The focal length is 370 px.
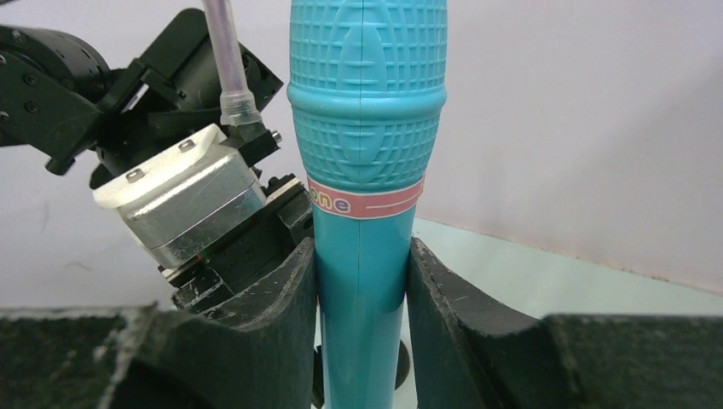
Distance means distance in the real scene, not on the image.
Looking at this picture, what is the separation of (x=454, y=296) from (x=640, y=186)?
0.67 m

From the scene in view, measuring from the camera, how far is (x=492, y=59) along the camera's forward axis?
0.67m

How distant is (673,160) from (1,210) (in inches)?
38.70

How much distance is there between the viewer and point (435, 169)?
2.729 feet

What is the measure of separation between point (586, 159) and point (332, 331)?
652mm

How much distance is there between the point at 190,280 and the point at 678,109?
0.68 m

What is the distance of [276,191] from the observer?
0.19 meters

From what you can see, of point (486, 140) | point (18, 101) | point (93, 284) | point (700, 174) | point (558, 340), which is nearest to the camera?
point (558, 340)

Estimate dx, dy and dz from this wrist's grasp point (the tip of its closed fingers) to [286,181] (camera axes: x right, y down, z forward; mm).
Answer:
(-41, -30, 46)

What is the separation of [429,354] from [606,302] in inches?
24.22

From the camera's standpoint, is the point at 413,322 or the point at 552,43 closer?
the point at 413,322

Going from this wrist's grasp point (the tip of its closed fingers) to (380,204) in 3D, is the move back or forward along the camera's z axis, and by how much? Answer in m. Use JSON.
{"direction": "back", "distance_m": 0.041}

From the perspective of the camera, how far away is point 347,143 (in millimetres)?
99

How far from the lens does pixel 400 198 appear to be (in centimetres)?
11.1

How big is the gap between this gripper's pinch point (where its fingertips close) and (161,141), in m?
0.14

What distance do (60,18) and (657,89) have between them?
86.4 centimetres

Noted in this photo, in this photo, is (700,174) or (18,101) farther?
(700,174)

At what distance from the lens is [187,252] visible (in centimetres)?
12.8

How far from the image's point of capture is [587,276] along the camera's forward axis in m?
0.63

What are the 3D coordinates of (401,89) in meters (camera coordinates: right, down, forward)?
(0.009, -0.030, 0.094)

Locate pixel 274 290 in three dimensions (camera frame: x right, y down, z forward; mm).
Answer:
(-22, 21, 91)

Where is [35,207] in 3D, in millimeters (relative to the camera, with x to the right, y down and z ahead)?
(-479, 2, 528)

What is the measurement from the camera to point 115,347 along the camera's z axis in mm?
32

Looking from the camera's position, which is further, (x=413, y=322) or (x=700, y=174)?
(x=700, y=174)

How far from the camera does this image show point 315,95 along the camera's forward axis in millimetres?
96

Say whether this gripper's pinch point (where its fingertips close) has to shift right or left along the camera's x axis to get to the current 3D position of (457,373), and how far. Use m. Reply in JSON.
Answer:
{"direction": "right", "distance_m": 0.017}

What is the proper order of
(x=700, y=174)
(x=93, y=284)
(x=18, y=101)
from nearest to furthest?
(x=18, y=101)
(x=700, y=174)
(x=93, y=284)
